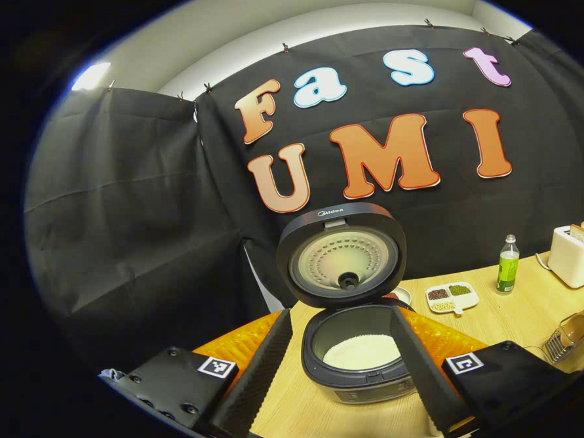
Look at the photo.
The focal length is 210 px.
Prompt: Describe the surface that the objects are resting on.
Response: They are on a light wood-coloured table in front of black curtains.

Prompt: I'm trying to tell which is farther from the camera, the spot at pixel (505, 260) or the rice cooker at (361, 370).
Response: spot at pixel (505, 260)

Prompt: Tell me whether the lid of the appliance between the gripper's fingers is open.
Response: Yes, the lid is open.

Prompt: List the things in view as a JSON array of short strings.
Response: ["rice cooker", "green-labelled bottle", "divided white tray with food", "white toaster", "metal wire basket", "wall letters", "black curtains", "table", "gripper fingers"]

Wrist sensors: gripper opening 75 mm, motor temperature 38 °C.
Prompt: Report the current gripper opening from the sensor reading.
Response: 75 mm

